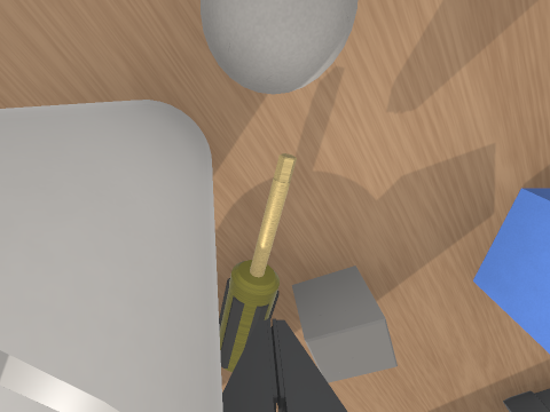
Left or right: where is the cup relative to the jaws? left
Compute the displacement from the fingertips to the plug in the end-effector frame. In m, please. right by 0.199 metres / down by 0.119 metres / forward by 0.037 metres
The gripper tips — how far from the screwdriver? In m, please. 0.023 metres
Left of the end effector or right of it, where's the point at [542, 184]? right
how far from the ball are the gripper tips right now
In m, please. 0.098 metres
What offset, measured in the gripper's frame, separates the fingertips from the point at [282, 121]? In m, please. right by 0.004 metres / up by 0.072 metres / forward by 0.041 metres
